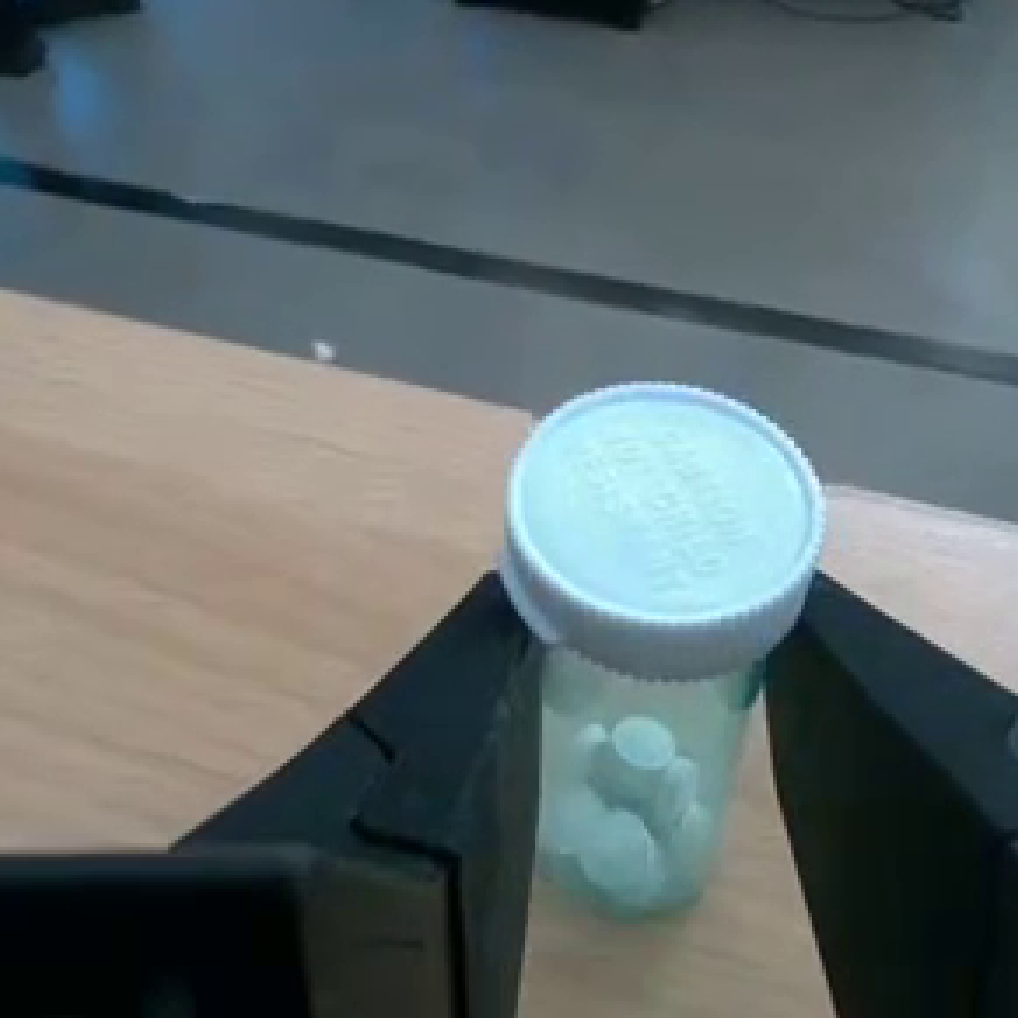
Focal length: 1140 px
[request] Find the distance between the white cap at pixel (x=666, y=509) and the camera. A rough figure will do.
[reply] 92 millimeters
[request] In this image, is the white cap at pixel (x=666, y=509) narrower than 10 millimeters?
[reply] no
